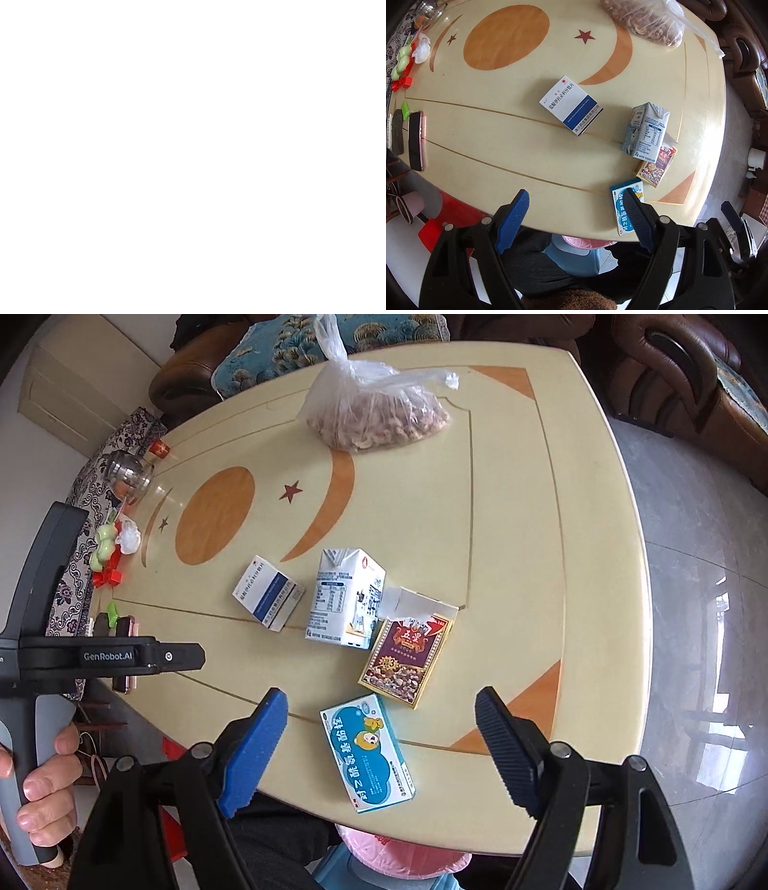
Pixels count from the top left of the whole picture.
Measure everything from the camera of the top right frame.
The range from the camera to the milk carton located at x=647, y=132 is 18 cm.
A gripper closing on the white-and-blue medicine box located at x=571, y=104 needs an opening of about 6 cm.
The scene depth at the cream table located at x=493, y=133 is 24 cm.
